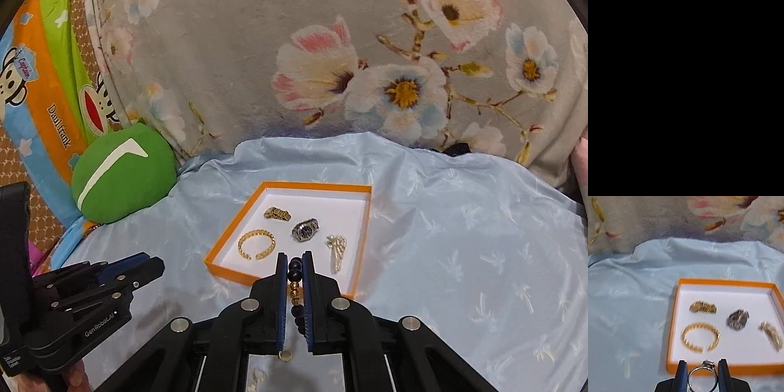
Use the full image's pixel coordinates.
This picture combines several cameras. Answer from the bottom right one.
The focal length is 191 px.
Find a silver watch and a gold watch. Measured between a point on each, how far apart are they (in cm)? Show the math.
Silver watch: at (737, 319), depth ≈ 32.4 cm
Gold watch: at (703, 307), depth ≈ 35.1 cm
Offset across the image ≈ 6.2 cm
Depth offset = 35.1 - 32.4 = 2.7 cm
Distance = sqrt(offset across the image^2 + depth offset^2) = sqrt(6.2^2 + 2.7^2) = 6.8 cm
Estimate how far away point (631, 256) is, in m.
0.44
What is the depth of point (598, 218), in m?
0.37
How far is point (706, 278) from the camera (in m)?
0.39
